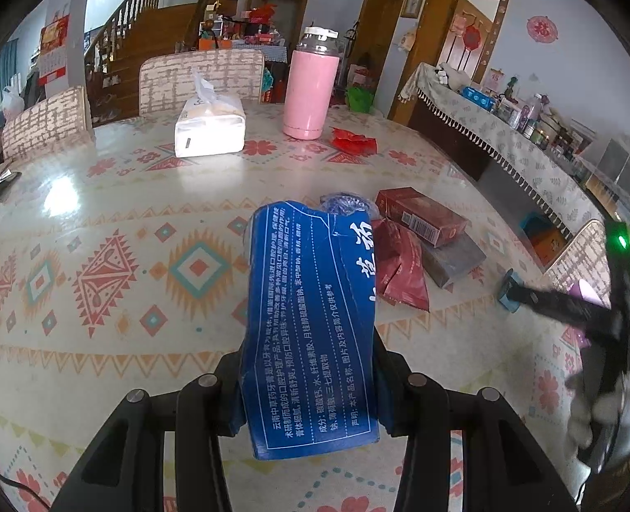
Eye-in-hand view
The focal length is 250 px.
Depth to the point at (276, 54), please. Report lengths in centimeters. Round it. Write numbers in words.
two hundred five centimetres
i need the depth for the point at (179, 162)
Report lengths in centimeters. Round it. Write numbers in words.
twenty-nine centimetres
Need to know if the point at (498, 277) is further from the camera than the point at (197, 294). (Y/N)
Y
